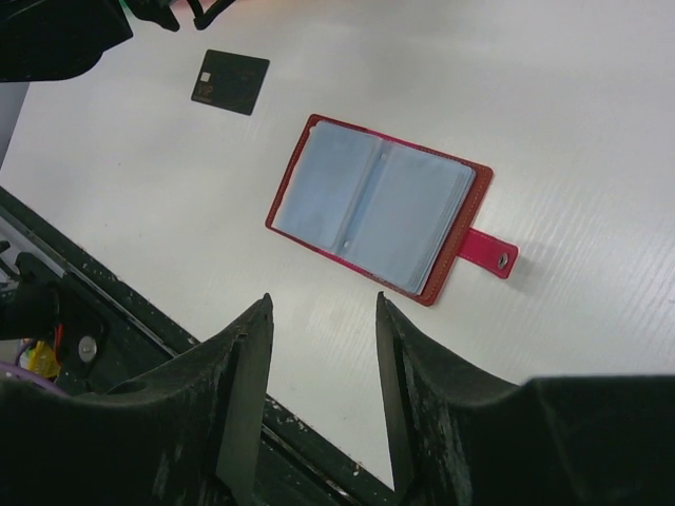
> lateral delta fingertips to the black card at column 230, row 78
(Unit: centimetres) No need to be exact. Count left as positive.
10
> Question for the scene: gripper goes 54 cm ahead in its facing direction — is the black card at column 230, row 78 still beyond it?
Nope.
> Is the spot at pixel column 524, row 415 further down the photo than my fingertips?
Yep.
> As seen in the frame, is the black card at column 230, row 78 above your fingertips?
Yep.
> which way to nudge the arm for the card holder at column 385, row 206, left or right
right
